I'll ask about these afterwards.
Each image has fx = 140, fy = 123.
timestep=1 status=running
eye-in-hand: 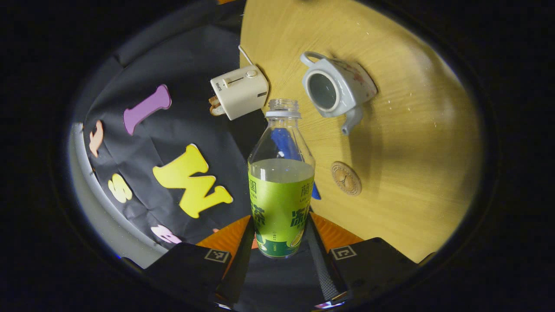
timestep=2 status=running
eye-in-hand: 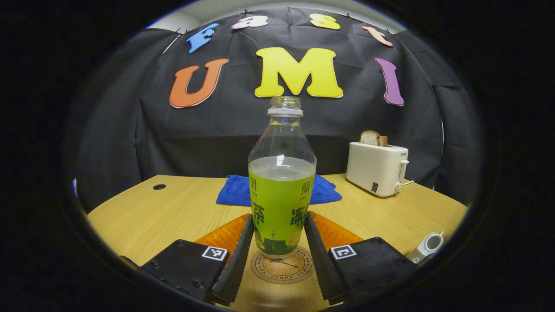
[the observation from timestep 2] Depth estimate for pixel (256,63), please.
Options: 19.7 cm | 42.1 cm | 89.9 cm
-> 42.1 cm
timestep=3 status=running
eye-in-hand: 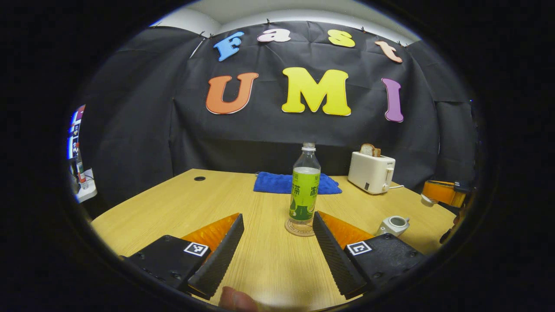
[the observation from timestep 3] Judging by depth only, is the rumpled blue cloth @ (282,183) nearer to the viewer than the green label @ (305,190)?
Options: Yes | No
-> No
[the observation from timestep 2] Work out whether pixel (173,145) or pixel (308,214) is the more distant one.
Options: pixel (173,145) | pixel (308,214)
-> pixel (173,145)
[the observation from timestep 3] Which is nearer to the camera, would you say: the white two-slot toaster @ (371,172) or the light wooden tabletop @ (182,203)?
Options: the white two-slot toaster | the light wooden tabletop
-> the light wooden tabletop
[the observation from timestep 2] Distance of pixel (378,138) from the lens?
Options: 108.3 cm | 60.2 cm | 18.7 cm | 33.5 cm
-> 33.5 cm
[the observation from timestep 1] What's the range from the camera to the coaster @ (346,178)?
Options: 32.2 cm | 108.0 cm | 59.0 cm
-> 32.2 cm
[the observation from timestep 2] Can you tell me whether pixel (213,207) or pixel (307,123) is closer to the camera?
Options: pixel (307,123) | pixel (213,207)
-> pixel (213,207)
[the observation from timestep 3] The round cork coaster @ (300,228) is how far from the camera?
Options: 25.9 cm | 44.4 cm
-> 25.9 cm
